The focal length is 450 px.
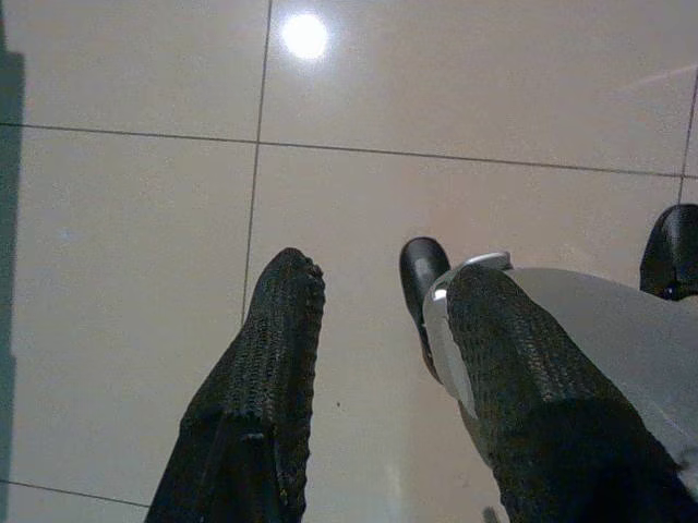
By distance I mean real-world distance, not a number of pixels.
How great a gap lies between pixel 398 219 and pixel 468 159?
0.13m

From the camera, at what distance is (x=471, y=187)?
62.0 centimetres

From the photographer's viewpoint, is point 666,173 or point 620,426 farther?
point 666,173

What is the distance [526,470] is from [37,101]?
2.642 feet

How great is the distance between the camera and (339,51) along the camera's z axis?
0.61 m

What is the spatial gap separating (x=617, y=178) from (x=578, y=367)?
0.64 metres

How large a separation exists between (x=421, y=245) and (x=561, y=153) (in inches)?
8.80

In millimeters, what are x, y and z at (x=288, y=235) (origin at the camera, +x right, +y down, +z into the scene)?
(-92, -35, 647)

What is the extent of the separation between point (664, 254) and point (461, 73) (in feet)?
1.18

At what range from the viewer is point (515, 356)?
72 mm

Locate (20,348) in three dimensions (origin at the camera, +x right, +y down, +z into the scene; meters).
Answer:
(-0.518, 0.138, 0.691)

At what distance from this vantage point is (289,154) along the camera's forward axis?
2.063 feet

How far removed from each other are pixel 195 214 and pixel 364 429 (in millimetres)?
402

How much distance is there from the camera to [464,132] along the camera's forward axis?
0.60 m

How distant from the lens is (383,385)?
2.135 ft

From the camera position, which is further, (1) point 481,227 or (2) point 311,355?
(1) point 481,227

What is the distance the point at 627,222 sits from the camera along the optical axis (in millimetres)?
606

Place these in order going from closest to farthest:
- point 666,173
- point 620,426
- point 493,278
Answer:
point 620,426 → point 493,278 → point 666,173

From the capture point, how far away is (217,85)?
24.78 inches

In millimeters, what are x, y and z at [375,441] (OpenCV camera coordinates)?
(35, 268, 654)

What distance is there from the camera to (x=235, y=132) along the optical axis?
633 millimetres

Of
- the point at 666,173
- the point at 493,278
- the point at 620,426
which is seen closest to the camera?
the point at 620,426

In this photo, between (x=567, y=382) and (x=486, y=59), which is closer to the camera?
(x=567, y=382)
